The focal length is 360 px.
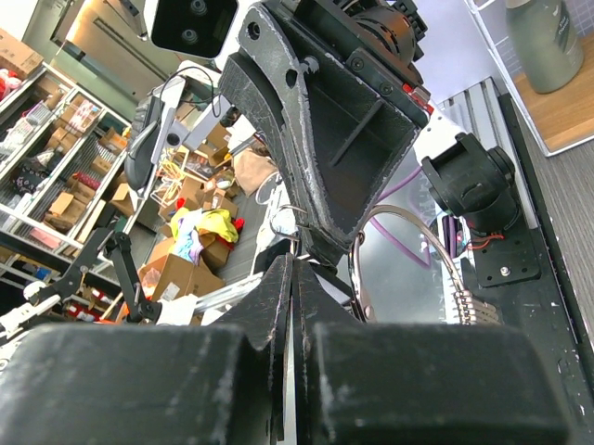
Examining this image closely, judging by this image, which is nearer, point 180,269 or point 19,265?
point 180,269

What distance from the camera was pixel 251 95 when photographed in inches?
7.19

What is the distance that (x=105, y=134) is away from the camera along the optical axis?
370.0 cm

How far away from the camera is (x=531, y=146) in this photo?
1.678 feet

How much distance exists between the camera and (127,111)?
4222mm

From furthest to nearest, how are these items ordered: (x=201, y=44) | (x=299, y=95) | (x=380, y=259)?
1. (x=380, y=259)
2. (x=201, y=44)
3. (x=299, y=95)

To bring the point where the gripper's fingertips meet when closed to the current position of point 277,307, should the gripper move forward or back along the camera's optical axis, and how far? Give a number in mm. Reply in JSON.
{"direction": "back", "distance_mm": 58}

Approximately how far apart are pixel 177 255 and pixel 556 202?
87.88 inches

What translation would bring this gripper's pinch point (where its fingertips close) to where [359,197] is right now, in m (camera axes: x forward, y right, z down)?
(0.004, 0.029, -0.029)

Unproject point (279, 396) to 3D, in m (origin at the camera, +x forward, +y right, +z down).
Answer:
(0.067, -0.003, 0.032)

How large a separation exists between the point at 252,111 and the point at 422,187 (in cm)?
49.2

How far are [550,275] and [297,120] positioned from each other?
390 mm

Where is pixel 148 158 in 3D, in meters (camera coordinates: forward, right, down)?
(0.495, -0.204, -0.086)

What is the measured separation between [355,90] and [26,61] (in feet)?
13.236

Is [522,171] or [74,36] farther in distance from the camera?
[74,36]

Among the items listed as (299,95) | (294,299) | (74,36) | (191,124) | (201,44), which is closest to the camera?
(294,299)

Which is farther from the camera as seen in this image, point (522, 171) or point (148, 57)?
point (148, 57)

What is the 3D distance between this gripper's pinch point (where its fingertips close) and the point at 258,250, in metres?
0.730

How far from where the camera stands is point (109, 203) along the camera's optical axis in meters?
3.362

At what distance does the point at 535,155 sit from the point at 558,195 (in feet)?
0.254

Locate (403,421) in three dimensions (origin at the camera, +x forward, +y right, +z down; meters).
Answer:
(0.029, 0.009, 0.016)

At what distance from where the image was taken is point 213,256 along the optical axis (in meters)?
2.576

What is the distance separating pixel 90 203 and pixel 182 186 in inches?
34.08

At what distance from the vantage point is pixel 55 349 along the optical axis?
33mm

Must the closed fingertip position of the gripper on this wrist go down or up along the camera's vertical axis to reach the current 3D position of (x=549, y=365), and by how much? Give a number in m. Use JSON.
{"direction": "down", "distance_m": 0.127}

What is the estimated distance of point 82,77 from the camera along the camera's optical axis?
4.062 metres

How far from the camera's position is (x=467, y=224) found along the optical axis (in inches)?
19.48
